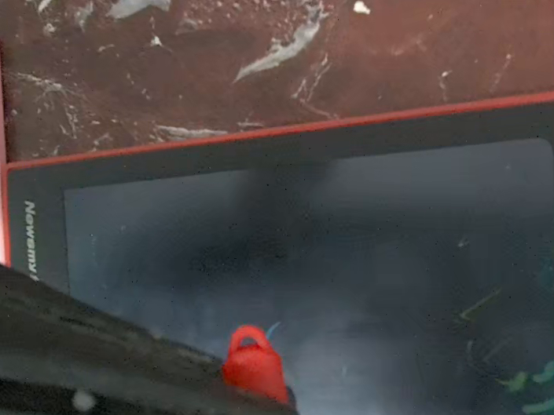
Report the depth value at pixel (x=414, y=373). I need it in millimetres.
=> 163 mm
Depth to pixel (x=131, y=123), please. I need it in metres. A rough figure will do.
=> 0.21 m
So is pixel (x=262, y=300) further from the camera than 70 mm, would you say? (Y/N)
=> Y
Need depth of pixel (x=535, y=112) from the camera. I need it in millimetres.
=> 160 mm
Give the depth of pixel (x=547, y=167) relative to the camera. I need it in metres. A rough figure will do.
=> 0.16 m
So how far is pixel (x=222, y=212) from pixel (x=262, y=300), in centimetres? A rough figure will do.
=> 3 cm
